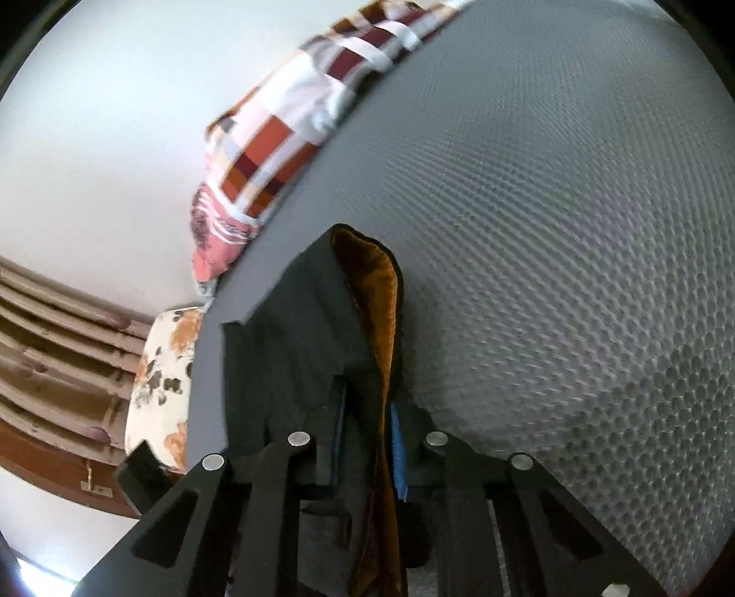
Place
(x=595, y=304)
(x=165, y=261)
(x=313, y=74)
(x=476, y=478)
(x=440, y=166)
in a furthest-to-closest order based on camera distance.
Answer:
(x=165, y=261), (x=313, y=74), (x=440, y=166), (x=595, y=304), (x=476, y=478)

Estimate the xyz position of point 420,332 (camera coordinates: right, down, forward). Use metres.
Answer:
(0.030, 0.011, 0.151)

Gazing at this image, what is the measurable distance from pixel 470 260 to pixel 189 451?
84.0cm

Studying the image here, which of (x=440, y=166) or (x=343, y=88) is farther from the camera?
(x=343, y=88)

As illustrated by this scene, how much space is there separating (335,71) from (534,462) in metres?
0.464

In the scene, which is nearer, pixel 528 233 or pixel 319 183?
pixel 528 233

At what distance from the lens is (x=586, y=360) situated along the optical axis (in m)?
0.083

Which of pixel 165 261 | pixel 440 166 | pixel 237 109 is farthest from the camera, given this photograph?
pixel 165 261

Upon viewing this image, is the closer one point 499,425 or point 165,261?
point 499,425

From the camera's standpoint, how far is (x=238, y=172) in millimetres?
393

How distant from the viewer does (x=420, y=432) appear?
8.2 cm

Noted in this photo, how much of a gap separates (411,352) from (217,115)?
0.622 m

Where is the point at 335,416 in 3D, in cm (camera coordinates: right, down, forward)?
(-1.0, 3.5, 9.1)

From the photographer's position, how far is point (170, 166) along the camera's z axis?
50.7 centimetres

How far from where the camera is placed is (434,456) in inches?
2.82

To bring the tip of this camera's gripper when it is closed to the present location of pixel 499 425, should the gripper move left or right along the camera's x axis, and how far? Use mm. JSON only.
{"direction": "right", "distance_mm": 55}

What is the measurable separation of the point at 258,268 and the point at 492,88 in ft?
1.327

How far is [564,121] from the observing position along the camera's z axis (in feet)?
0.335

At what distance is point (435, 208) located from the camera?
16.8cm

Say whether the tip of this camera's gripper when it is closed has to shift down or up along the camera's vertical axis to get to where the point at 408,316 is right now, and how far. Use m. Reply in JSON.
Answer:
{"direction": "up", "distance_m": 0.034}

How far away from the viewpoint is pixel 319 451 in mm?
76

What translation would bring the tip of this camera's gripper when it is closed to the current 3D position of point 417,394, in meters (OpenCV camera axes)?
(0.026, 0.006, 0.011)

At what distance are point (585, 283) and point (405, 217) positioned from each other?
12.8 centimetres

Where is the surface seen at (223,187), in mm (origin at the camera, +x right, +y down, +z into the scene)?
(-252, -220, 418)

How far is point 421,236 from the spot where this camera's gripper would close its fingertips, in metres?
0.099

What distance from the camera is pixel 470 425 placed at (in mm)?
113

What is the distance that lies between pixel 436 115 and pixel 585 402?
0.232 m
